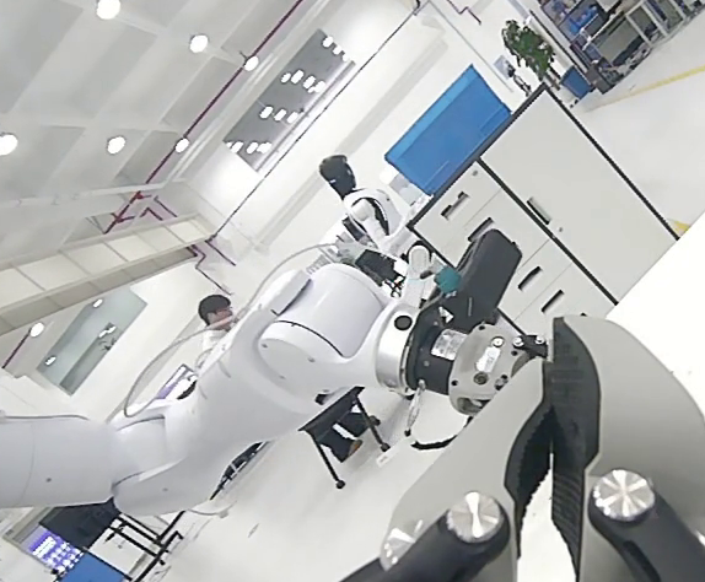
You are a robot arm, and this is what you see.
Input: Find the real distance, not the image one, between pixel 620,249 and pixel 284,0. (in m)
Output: 6.024 m
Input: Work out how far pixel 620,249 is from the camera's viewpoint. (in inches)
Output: 82.6 in
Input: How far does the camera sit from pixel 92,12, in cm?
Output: 527.1 cm
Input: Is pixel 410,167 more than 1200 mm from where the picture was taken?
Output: yes
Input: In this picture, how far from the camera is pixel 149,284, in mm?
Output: 7185 mm
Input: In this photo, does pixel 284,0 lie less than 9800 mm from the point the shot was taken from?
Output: yes
